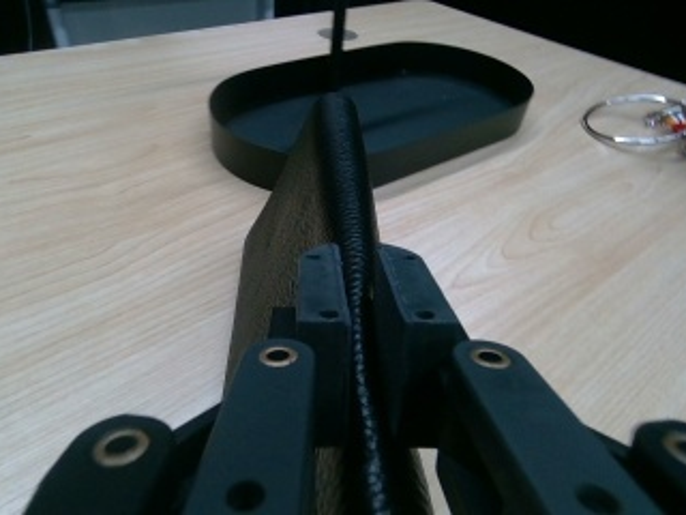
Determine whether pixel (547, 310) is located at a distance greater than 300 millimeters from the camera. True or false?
false
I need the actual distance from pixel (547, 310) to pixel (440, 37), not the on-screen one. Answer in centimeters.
It's about 47 centimeters.
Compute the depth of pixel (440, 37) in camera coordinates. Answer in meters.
Roughly 0.60 meters from the viewpoint.
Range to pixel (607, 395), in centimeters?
It's about 22 centimeters away.
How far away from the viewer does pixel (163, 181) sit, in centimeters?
About 30 centimeters from the camera.
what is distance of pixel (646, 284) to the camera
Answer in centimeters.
I'd estimate 28 centimeters.
